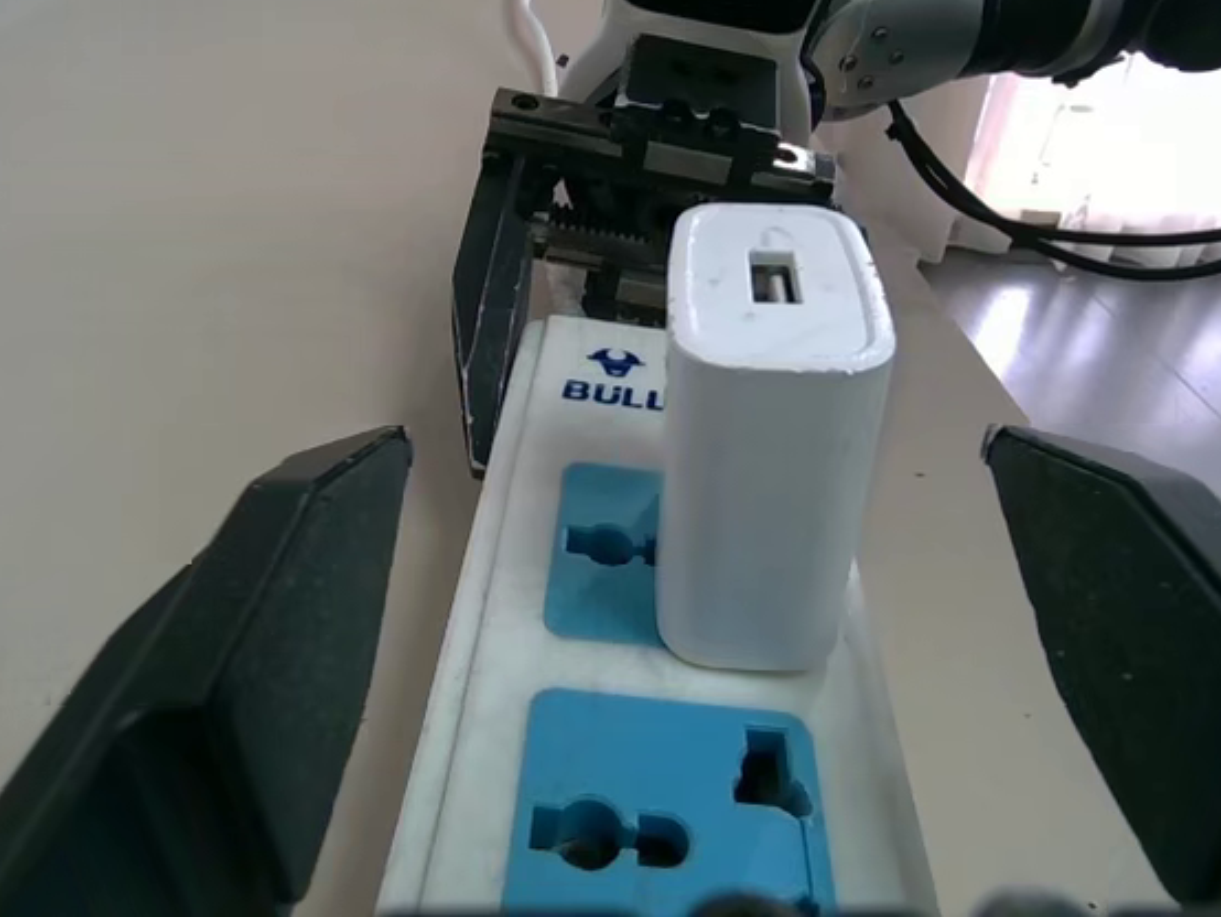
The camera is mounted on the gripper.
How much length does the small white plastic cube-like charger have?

It's 58 millimeters long.

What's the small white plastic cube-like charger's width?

Best guess: 22 millimeters.

